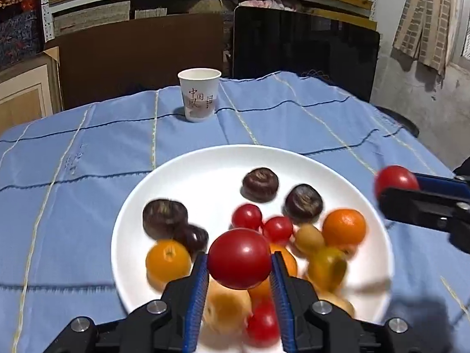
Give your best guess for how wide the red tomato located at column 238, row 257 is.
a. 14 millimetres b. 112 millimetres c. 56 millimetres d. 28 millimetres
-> d. 28 millimetres
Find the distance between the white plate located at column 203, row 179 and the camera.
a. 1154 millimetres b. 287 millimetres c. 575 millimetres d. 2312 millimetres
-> b. 287 millimetres
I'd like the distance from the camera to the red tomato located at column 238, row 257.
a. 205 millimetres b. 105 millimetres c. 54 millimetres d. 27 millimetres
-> b. 105 millimetres
